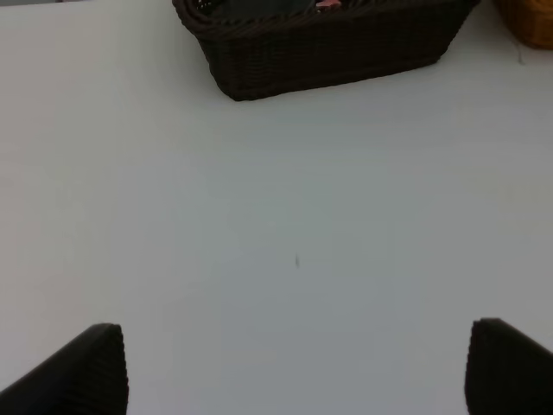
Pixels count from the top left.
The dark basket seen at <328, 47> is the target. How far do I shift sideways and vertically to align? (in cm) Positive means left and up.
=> [-4.2, 2.5]
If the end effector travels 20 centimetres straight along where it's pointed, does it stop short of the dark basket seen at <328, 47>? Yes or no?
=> yes
